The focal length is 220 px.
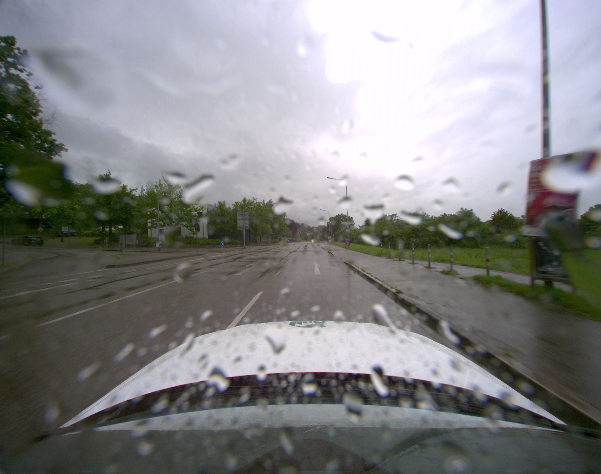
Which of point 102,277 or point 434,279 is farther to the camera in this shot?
point 102,277

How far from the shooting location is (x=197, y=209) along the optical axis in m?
45.0

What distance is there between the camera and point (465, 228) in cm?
5048

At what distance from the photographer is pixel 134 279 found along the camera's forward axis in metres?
8.63

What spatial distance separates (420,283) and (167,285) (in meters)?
7.85

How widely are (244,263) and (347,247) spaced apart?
1534cm

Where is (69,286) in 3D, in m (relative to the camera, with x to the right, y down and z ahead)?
(-7.74, 1.66, 7.39)

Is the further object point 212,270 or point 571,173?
point 212,270

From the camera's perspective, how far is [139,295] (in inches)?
238

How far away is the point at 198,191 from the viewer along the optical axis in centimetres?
4483

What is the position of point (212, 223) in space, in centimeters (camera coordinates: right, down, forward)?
(-2016, -264, 4932)

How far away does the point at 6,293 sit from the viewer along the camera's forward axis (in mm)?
6812

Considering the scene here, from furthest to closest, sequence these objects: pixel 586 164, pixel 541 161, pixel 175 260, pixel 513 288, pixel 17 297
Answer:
pixel 175 260 > pixel 17 297 > pixel 513 288 > pixel 541 161 > pixel 586 164

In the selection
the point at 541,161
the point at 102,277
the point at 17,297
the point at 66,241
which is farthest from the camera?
the point at 66,241

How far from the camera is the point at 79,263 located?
621 inches

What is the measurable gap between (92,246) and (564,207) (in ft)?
189

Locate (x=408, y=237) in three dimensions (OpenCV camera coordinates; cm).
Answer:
(2464, 35, 5326)

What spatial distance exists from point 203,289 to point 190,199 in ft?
141

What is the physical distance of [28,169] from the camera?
1306 centimetres

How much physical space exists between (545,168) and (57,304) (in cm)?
1133

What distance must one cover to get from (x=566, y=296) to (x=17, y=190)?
24562 millimetres

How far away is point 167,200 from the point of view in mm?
40612

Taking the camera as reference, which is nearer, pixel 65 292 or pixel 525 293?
pixel 525 293
